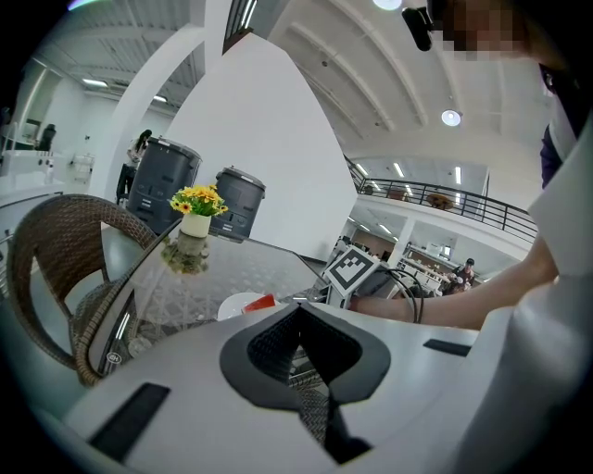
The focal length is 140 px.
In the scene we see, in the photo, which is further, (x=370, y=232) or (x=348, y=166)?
(x=370, y=232)

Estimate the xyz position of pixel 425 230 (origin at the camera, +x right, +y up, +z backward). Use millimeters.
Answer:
(4118, 179, -3625)

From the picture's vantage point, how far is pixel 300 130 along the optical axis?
2.029 meters

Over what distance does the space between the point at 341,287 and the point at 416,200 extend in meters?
5.774

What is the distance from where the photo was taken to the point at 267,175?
206.5 centimetres

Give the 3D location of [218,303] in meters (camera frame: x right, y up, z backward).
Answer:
(-0.149, -0.124, -0.225)

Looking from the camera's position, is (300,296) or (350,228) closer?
(300,296)

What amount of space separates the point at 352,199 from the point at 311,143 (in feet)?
5.492

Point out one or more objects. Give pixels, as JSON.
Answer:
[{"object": "slice", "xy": [261, 303]}]

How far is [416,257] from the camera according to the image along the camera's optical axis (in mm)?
3796

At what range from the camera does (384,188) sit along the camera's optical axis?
4.574 m

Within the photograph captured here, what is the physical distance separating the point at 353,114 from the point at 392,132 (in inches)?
69.34

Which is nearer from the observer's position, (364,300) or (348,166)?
(364,300)

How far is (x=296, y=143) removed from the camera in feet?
6.867

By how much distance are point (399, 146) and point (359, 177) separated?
2046 millimetres

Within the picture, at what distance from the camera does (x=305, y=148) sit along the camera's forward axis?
219.2cm

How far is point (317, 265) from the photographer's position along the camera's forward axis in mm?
3338

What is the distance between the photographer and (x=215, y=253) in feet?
1.275
